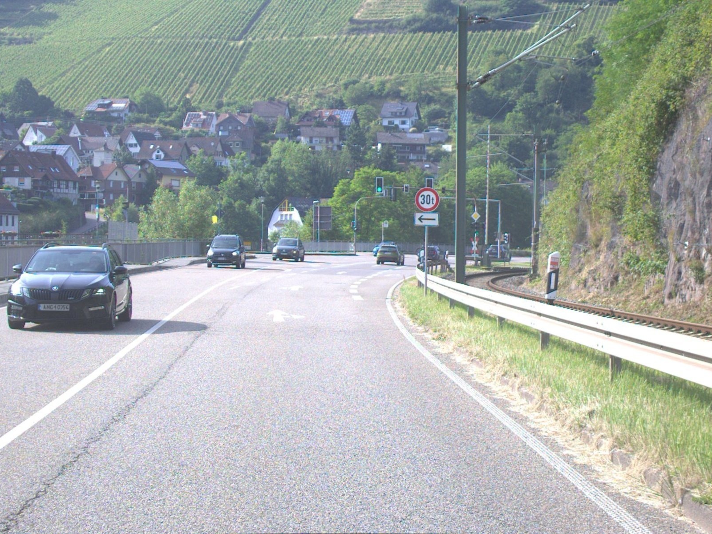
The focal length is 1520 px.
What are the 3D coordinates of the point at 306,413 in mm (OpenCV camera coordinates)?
(-444, 1311, 13742)

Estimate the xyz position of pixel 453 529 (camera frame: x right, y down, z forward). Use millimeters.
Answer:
(526, 1404, 8236)

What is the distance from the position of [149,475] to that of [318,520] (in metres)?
1.93

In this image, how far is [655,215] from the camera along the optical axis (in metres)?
45.8

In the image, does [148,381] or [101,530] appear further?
[148,381]

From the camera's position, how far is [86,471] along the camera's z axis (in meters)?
10.2

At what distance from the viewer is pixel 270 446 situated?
11.6m

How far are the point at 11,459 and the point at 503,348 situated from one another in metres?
8.55

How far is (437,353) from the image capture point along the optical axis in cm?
2119

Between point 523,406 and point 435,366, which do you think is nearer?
point 523,406

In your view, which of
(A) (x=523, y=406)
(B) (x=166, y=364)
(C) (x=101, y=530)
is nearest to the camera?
(C) (x=101, y=530)

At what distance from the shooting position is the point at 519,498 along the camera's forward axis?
9186mm

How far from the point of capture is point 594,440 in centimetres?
1138

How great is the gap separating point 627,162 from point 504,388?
38628mm

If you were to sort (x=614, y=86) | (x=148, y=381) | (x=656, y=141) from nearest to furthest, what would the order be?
1. (x=148, y=381)
2. (x=656, y=141)
3. (x=614, y=86)

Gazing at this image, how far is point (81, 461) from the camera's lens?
10658 millimetres

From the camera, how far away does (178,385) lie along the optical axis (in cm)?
1618

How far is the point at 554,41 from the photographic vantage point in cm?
3943

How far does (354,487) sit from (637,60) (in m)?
54.9

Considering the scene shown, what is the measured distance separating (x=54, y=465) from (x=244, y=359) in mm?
9471

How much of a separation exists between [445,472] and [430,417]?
3245 mm

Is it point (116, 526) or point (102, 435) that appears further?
point (102, 435)

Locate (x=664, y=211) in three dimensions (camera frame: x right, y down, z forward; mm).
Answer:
(9296, -1671, 46065)
